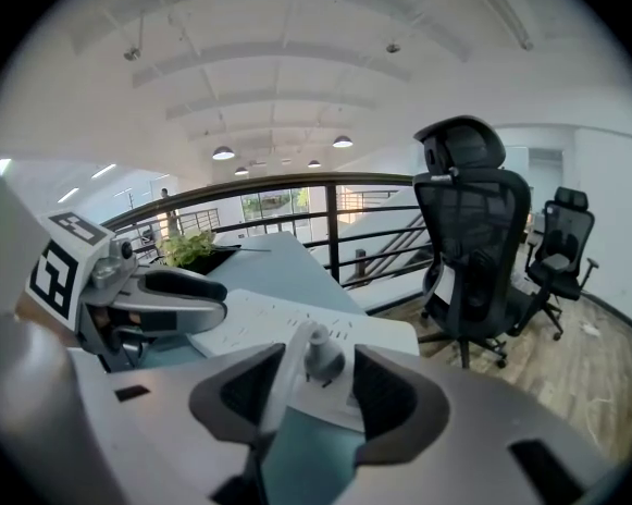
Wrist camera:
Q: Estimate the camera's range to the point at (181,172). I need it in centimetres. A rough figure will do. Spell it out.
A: four hundred nine centimetres
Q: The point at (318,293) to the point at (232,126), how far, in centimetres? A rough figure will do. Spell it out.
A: five hundred ninety centimetres
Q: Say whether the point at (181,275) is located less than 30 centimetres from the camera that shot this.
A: yes
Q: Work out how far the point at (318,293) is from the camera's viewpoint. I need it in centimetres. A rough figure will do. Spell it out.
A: twenty-five centimetres
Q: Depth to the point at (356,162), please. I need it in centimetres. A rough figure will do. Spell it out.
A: five hundred thirty-eight centimetres
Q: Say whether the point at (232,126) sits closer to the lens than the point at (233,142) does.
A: yes
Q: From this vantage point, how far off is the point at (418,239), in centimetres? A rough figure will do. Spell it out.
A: three hundred eight centimetres
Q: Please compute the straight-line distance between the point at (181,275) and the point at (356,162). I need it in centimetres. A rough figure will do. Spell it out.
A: six hundred thirty-three centimetres
